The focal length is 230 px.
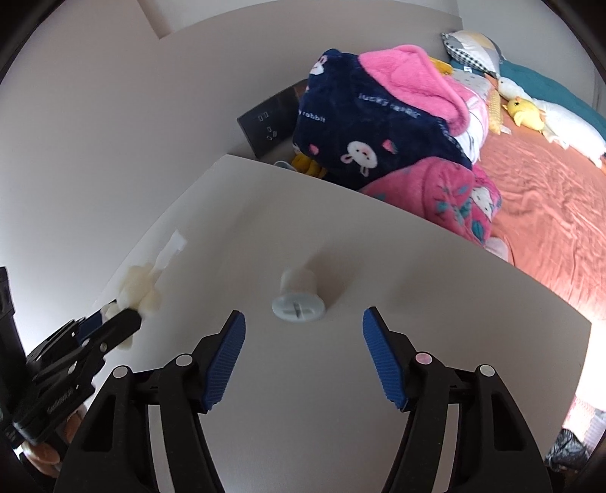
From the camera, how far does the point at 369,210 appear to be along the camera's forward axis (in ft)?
0.612

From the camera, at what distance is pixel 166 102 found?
215mm

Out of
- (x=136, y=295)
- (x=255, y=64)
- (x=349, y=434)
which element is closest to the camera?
(x=349, y=434)

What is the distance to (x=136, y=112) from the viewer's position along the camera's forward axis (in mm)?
192

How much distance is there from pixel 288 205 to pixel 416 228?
11.6 centimetres

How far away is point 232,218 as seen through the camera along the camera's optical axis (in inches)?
9.12

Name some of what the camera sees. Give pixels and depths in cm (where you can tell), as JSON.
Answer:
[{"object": "small white plastic cap", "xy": [299, 295], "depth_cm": 13.3}, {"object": "black trash bag", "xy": [567, 448]}, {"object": "orange bedspread", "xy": [548, 197]}, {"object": "dark wall socket panel", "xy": [268, 125], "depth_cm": 34.7}, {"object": "table", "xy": [435, 322], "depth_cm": 12.6}]

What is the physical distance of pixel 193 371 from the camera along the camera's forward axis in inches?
2.72

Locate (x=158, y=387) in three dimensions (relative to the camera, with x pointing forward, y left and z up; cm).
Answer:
(5.7, 4.8, -4.3)

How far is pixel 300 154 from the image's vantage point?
1.282 feet

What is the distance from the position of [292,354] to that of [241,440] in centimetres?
7.4

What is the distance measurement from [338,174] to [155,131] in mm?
266

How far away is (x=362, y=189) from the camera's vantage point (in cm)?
30.7

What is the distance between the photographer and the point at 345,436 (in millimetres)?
105

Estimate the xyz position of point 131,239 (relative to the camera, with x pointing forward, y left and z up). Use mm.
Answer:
(268, 247, 22)

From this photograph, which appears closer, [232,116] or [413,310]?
[413,310]

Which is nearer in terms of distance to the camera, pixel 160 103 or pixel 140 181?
pixel 160 103

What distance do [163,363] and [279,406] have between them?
11.7 centimetres
